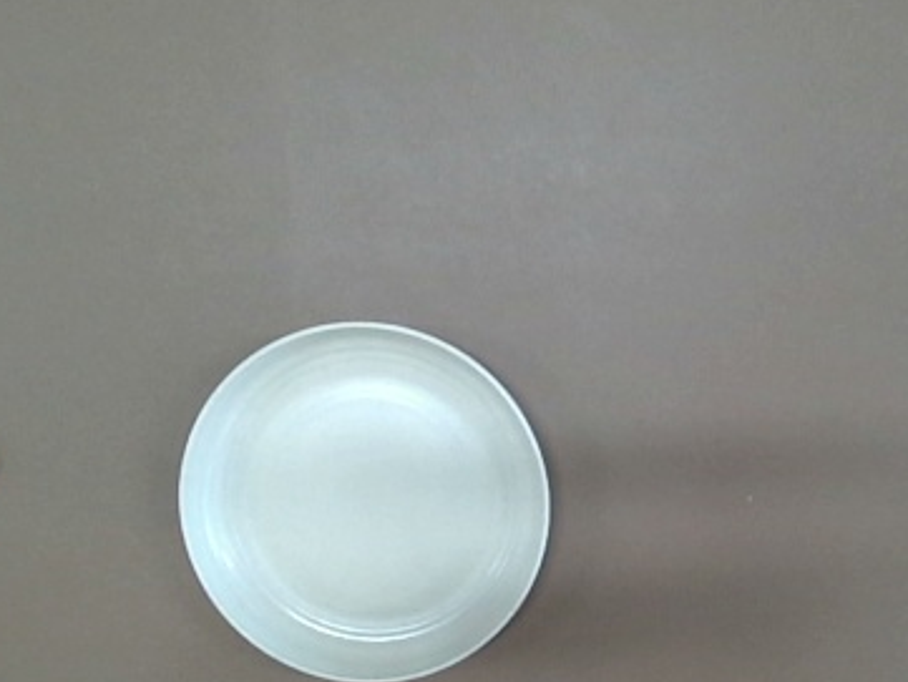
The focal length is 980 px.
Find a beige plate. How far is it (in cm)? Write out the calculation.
Position in the image: (360, 504)
Opposite edges: (179, 503), (552, 503)
Span in pixels = 552 - 179 = 373 px
True span ≈ 20.0 cm
Depth = focal length * true span / span in pixels = 980 * 20.0 / 373 = 52.5 cm
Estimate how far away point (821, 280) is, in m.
0.52
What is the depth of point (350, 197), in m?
0.52
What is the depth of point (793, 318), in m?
0.52
